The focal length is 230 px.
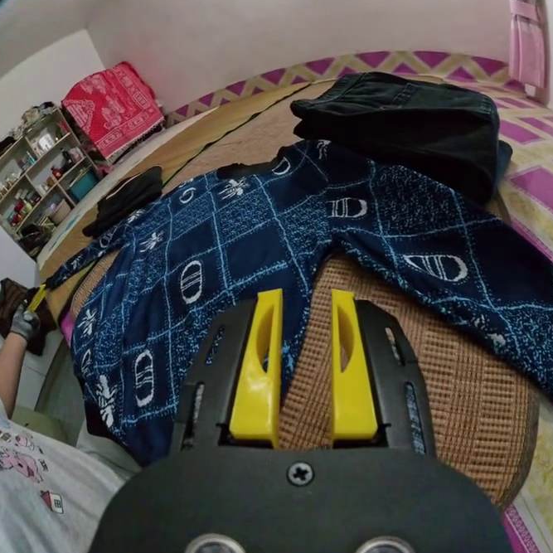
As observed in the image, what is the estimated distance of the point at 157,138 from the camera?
2.232 m

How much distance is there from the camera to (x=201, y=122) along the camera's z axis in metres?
1.661

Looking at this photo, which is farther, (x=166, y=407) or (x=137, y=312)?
(x=137, y=312)

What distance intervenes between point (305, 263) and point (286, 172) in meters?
0.308

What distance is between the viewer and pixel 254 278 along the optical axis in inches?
13.43

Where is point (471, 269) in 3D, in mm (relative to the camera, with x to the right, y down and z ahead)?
(251, -14, 239)

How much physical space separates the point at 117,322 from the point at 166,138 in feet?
6.810

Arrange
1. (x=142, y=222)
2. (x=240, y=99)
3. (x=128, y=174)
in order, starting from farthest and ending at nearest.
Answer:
(x=240, y=99) > (x=128, y=174) > (x=142, y=222)

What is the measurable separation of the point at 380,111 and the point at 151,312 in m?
0.531

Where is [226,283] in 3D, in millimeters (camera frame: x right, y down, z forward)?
(-76, 9, 356)

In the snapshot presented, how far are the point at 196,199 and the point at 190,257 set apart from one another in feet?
0.835

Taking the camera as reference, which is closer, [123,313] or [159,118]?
[123,313]

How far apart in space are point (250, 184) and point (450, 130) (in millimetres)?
433

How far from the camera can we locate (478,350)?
17.9 cm

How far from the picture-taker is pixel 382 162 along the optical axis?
0.351 metres

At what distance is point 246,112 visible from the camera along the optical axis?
1291 millimetres

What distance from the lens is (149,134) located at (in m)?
2.389

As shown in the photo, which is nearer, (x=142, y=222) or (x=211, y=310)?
(x=211, y=310)

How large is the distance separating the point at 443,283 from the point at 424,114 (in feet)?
0.909

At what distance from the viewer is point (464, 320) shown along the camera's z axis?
0.638 ft

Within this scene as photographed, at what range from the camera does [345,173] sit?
1.349 ft

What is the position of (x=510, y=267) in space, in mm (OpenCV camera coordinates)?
(297, -18, 206)

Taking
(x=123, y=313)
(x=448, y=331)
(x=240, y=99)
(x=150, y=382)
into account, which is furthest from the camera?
(x=240, y=99)
